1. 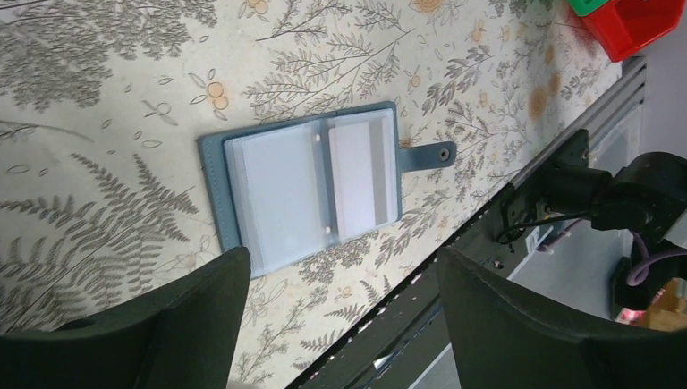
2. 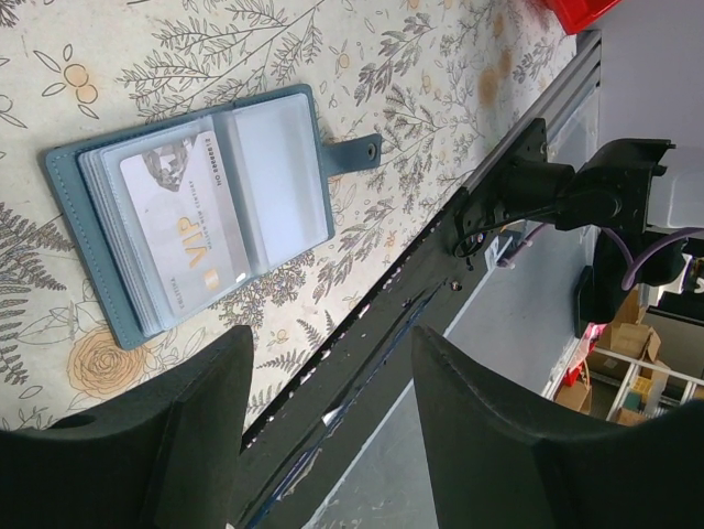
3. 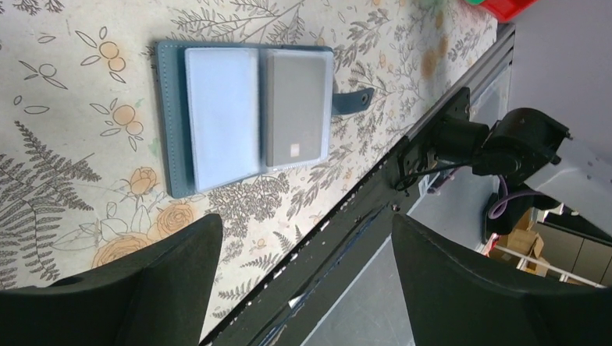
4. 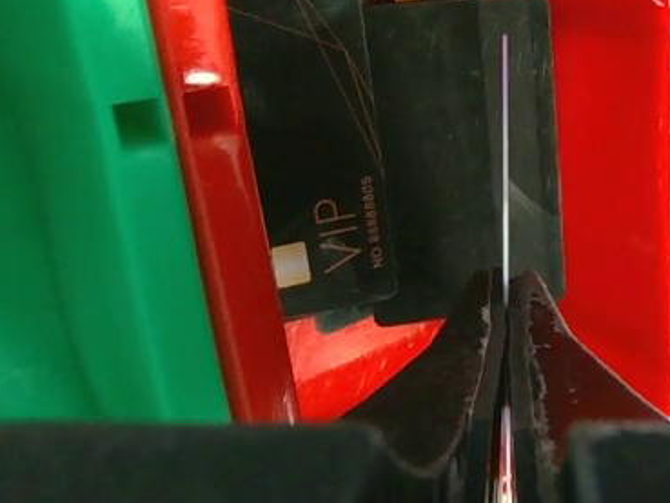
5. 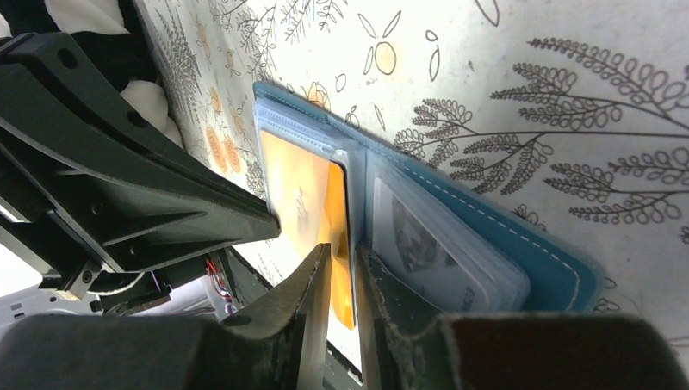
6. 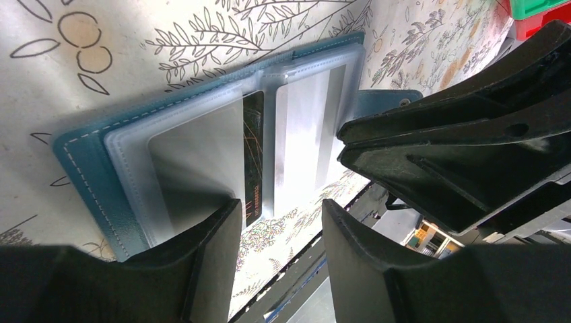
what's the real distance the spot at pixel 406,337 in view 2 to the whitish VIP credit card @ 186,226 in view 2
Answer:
260 mm.
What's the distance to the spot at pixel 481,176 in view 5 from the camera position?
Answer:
94 mm.
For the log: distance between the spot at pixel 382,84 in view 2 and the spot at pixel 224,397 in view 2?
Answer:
294 mm.
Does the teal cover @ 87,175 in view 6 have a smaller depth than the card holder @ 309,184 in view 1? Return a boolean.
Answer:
True
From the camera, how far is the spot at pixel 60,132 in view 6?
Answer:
85 mm.
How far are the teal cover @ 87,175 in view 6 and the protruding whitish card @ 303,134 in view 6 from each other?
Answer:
97 mm.
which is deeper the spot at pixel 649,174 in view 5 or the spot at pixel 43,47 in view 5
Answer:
The spot at pixel 43,47 in view 5.
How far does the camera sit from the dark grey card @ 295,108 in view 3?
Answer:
271 mm.
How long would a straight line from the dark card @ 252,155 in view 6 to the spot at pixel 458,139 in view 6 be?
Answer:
97 mm.
